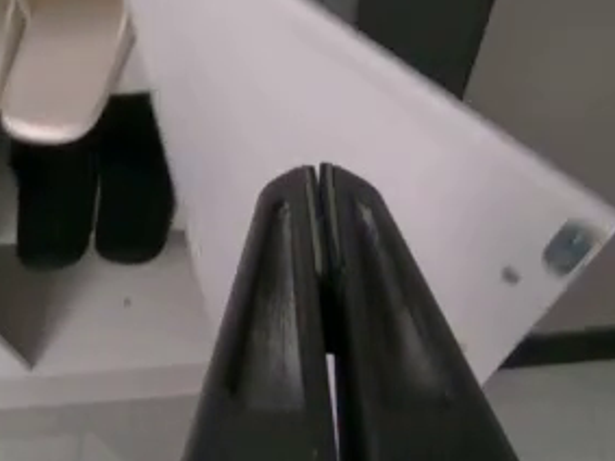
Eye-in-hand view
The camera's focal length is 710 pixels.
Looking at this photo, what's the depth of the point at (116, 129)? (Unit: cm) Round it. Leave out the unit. 77
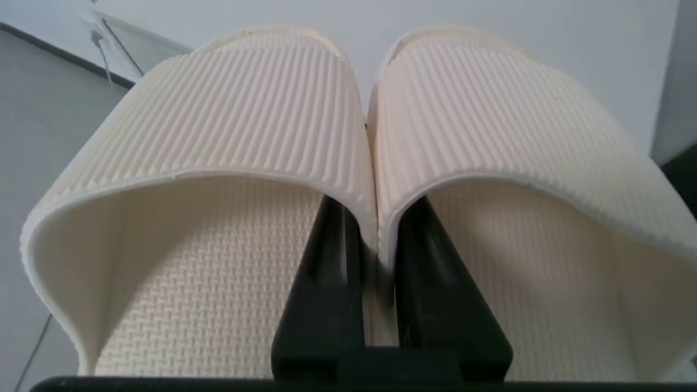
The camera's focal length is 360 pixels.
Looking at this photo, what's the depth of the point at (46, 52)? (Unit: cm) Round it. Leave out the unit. 109
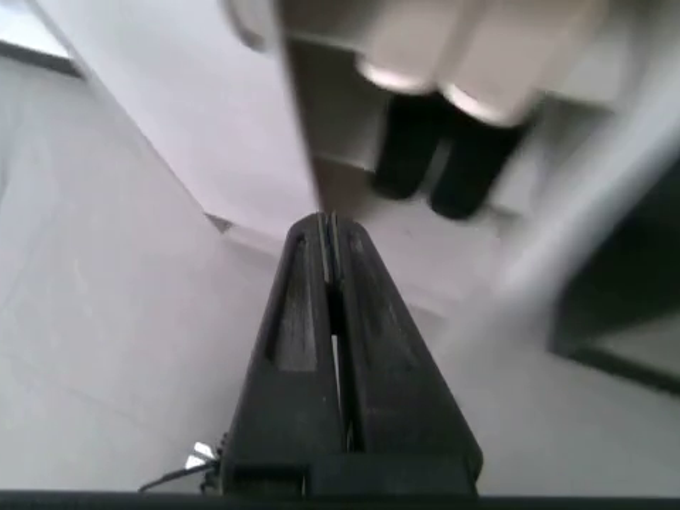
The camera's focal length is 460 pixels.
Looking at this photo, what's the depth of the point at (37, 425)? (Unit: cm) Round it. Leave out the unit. 101
